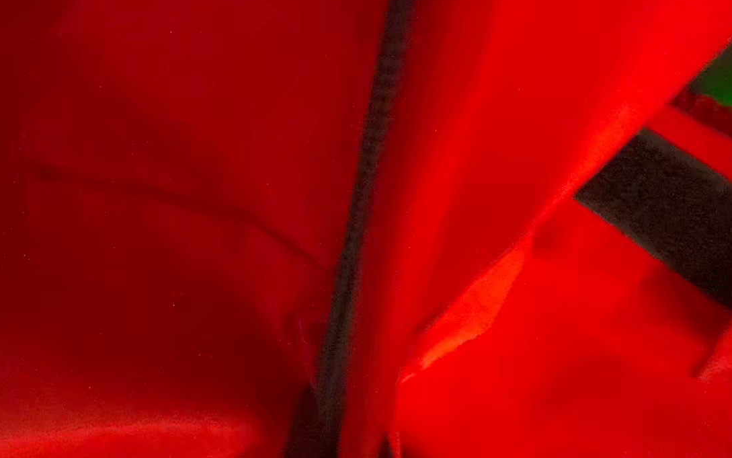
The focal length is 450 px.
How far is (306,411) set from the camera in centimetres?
8.7

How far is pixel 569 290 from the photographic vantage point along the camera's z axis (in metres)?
0.126

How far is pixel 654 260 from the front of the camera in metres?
0.115

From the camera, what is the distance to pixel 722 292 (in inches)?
3.98

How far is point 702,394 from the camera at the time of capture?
0.134m

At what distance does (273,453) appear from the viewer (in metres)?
0.117

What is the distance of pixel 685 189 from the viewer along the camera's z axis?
0.302ft
